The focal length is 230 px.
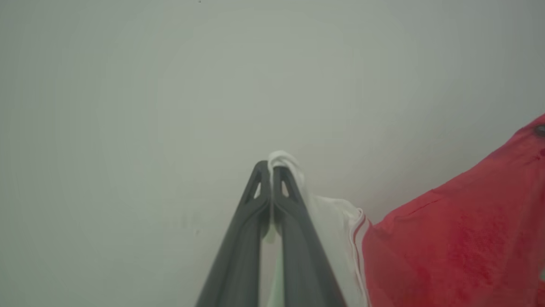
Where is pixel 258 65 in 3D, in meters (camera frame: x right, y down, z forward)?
(-0.018, -0.117, 0.303)

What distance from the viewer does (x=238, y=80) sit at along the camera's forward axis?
11.75 inches

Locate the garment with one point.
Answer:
(461, 242)

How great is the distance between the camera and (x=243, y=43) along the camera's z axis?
0.293 metres

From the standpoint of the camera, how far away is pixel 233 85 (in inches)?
11.69

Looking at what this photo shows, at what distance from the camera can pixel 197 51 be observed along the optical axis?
282mm

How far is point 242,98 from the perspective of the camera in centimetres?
30.4

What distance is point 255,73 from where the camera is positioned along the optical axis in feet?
0.995

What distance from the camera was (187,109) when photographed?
289 millimetres

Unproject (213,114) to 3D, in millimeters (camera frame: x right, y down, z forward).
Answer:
(-75, -50, 297)

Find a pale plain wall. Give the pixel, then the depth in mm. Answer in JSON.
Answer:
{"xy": [217, 72], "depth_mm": 289}

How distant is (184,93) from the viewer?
28.7cm
